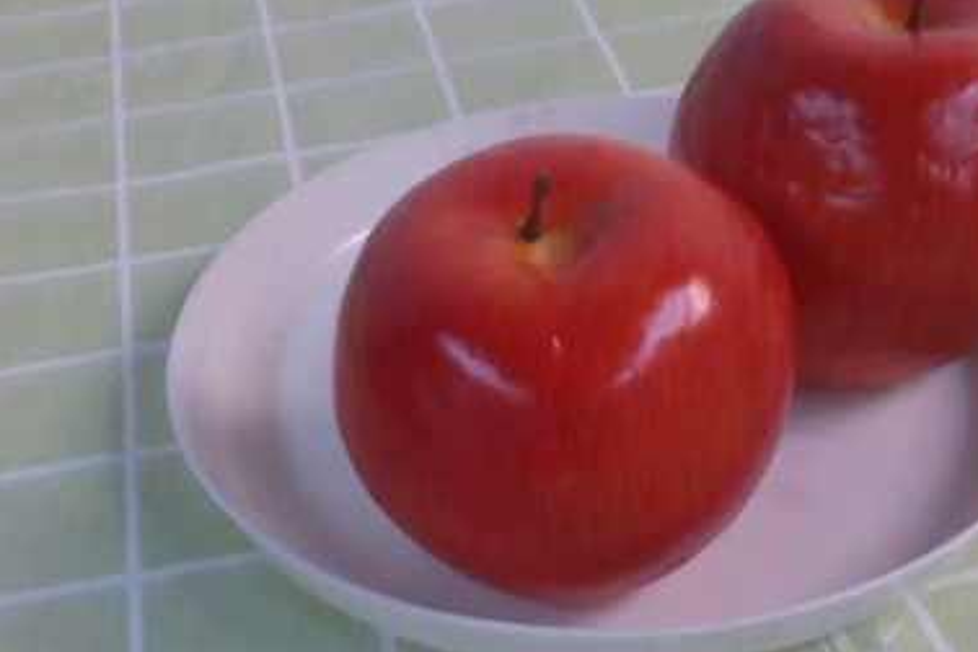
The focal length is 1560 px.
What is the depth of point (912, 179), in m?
0.282
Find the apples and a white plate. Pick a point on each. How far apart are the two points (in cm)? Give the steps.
Apples: at (565, 363), depth ≈ 24.4 cm
White plate: at (262, 363), depth ≈ 35.7 cm
Gap in the image plane ≈ 5.7 cm
Depth gap = 35.7 - 24.4 = 11.3 cm
Distance = √(gap in the image plane² + depth gap²) = √(5.7² + 11.3²) = 12.7 cm
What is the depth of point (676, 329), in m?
0.248
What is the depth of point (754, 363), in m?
0.256
